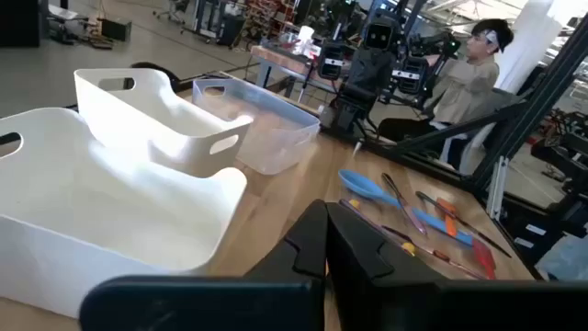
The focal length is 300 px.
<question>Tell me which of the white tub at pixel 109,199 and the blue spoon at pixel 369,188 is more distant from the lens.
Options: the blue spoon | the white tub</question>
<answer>the blue spoon</answer>
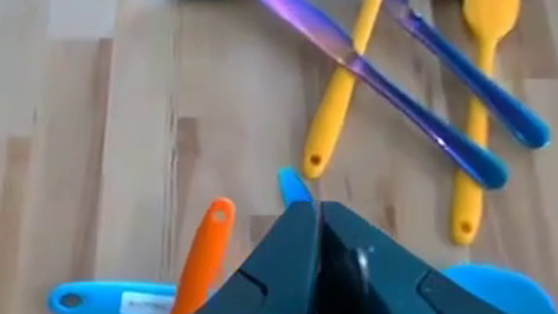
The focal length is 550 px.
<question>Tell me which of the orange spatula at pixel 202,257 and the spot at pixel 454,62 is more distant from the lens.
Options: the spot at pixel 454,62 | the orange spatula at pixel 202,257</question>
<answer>the spot at pixel 454,62</answer>
